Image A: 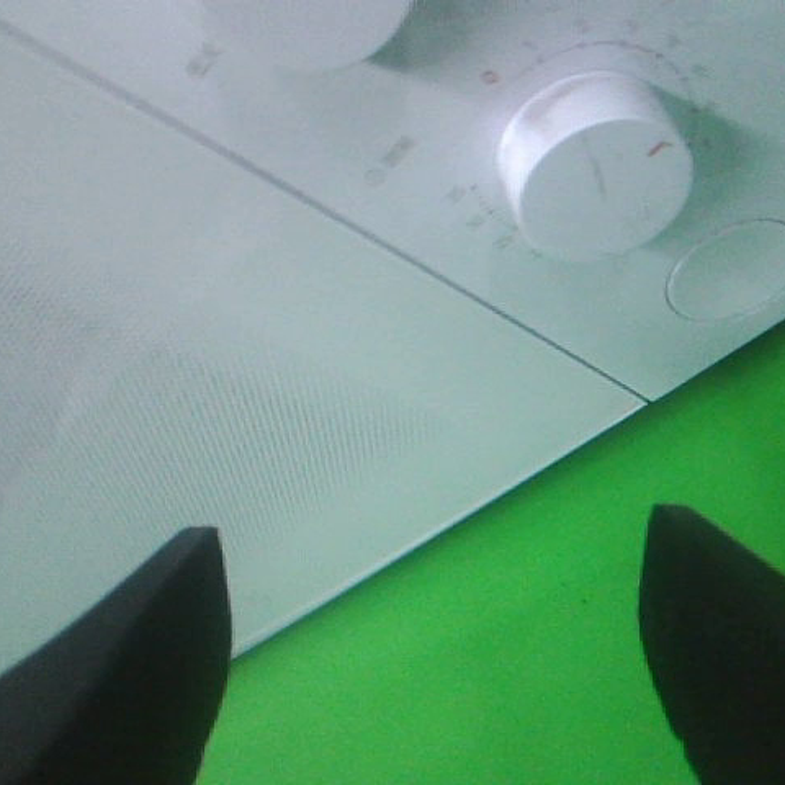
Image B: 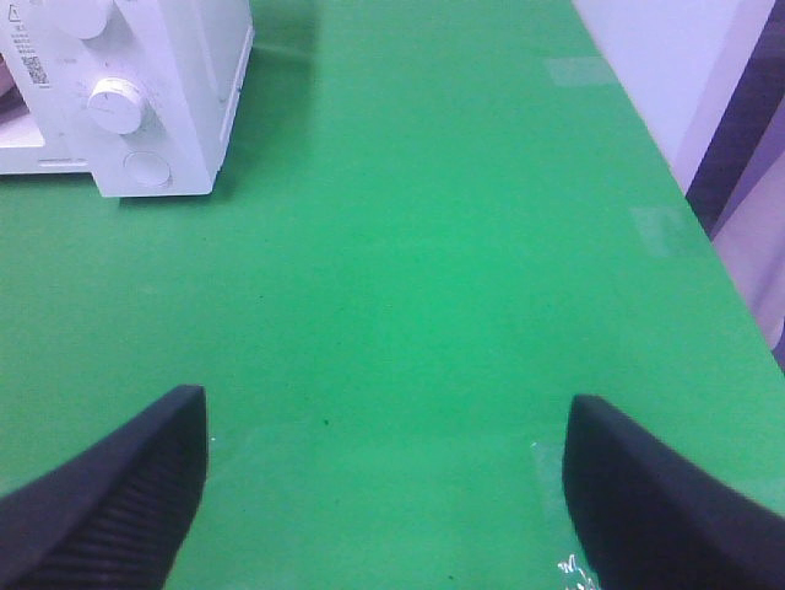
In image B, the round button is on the left.
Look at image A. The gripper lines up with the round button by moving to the right.
